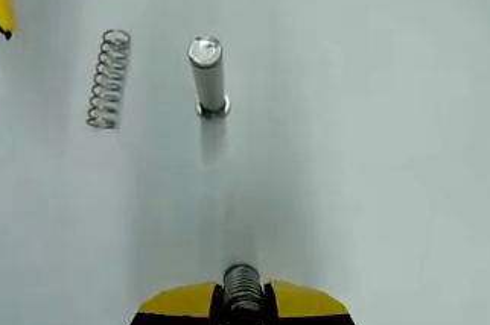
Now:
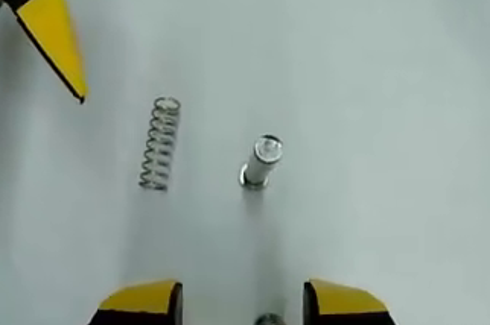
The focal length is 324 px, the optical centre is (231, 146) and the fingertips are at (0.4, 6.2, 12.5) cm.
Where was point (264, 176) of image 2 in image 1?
[222, 101]
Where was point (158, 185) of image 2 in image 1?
[107, 122]
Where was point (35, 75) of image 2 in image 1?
out of view
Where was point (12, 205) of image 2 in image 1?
out of view
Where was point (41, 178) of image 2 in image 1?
out of view
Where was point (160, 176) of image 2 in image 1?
[109, 113]
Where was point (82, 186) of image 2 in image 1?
[34, 135]
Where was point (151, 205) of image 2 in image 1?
[101, 145]
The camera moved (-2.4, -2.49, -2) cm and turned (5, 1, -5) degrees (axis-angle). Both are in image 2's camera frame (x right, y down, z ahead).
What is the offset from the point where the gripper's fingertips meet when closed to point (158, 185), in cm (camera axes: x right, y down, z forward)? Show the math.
Match in image 1: (107, 122)
Lens distortion: small
Corrected for the turn = (107, 122) rotated by (-5, -1, 5) degrees = (102, 139)
Disparity in x = 102 - 158 = -56 px
Pixels from centre = 102 - 231 = -129 px
Depth = (focal length * move right - pixels from centre * move ahead) / disparity = (324 * (-2.4) - (-129) * (-2)) / (-56) = (-777.6 - 258) / (-56) = -1035.6 / (-56) = 18.5 cm
Right of the camera = (x - centre x) * depth / focal length = (158 - 231) * 18.5 / 324 = -4.2 cm
Down from the camera = (y - centre y) * depth / focal length = (185 - 146) * 18.5 / 324 = 2.2 cm
Offset = (right, down, depth) - fingertips = (-4.2, 2.2, 18.5) - (0.4, 6.2, 12.5) = (-4.6, -4.0, 6.0) cm
Between the fingers? no
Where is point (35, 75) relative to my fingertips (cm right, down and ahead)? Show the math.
Match in image 1: out of view, so can't triangulate
Depth ~ 19.5 cm
Right of the camera ~ -13.9 cm
Down from the camera ~ -5.1 cm
Offset = (right, down, depth) - fingertips = (-13.9, -5.1, 19.5) - (0.4, 6.2, 12.5) = (-14.3, -11.3, 7.0) cm
Between the fingers? no
